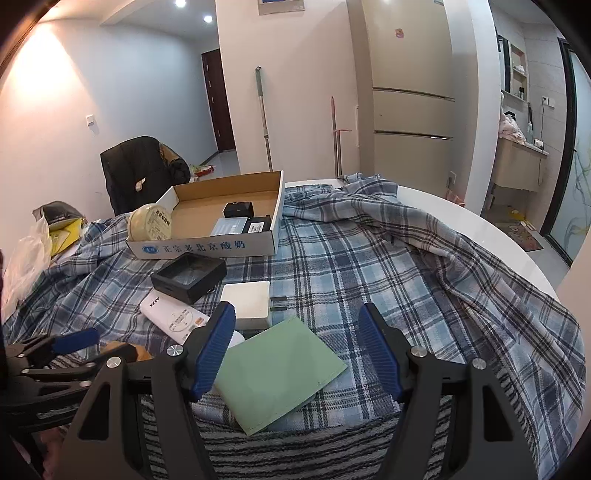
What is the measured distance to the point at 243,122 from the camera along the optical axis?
1.470 m

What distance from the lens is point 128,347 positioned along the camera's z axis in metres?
0.128

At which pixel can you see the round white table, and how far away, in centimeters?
[461, 222], 31.0 centimeters

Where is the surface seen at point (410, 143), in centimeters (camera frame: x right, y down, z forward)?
(64.6, -57.8, 105.9)

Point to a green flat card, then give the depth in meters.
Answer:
(279, 372), 0.147 meters

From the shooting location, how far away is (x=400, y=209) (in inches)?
10.01

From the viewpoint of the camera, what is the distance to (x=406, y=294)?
0.212 metres

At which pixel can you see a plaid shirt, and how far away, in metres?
(406, 265), 0.245 metres

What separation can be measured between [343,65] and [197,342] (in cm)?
173.5

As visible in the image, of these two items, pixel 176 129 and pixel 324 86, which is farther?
pixel 176 129

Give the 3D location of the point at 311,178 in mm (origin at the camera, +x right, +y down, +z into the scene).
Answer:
(128, -532, 1717)

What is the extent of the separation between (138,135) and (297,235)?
2.600 metres

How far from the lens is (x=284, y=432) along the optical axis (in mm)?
112

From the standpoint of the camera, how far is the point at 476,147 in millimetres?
1043

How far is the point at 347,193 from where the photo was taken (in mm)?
382

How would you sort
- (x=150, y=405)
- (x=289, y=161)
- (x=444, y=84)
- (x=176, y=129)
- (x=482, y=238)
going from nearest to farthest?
(x=150, y=405)
(x=482, y=238)
(x=444, y=84)
(x=289, y=161)
(x=176, y=129)

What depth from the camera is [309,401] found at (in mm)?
141

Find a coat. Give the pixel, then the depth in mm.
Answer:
(136, 169), 1182 mm

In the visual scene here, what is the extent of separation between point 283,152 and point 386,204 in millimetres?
1503

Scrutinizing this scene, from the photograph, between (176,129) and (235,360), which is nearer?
(235,360)

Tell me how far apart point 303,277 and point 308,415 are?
0.484ft
